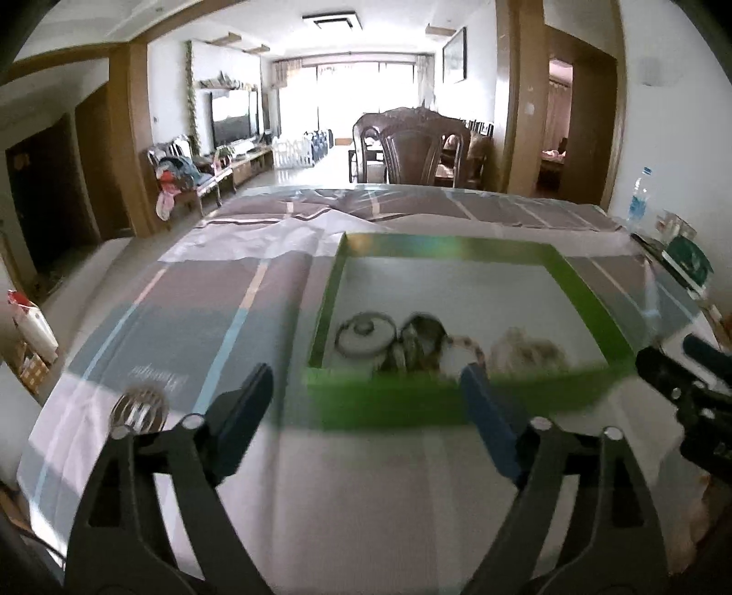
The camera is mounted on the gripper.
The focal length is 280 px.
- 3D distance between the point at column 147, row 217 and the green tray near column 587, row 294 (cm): 346.7
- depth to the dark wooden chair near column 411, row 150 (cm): 96.7
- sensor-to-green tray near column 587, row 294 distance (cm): 23.6
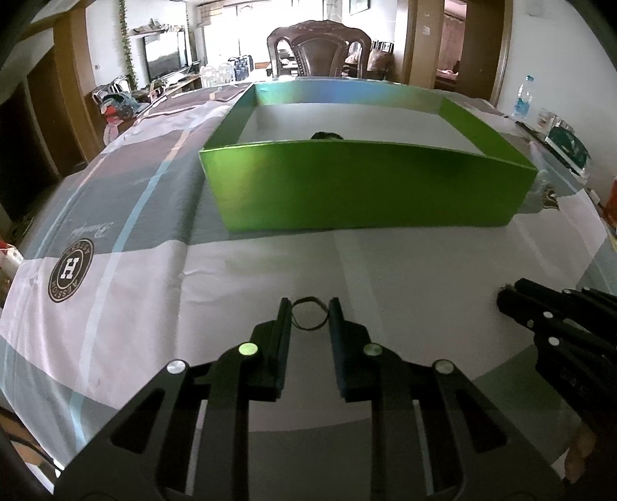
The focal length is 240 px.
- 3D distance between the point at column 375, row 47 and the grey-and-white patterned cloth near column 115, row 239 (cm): 338.6
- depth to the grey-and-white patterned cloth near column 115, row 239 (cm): 17.7
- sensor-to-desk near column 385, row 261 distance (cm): 16.2
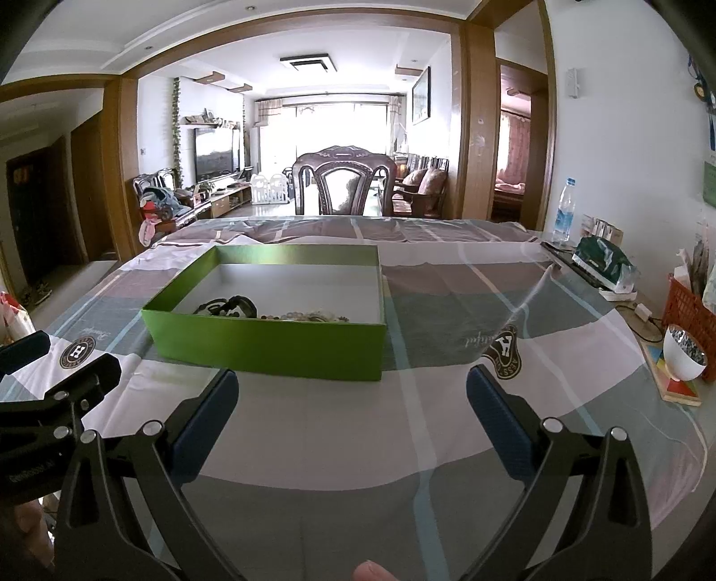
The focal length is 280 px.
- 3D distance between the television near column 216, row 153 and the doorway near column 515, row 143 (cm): 594.3
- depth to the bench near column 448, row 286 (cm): 46.3
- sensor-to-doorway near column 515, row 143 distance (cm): 451.2
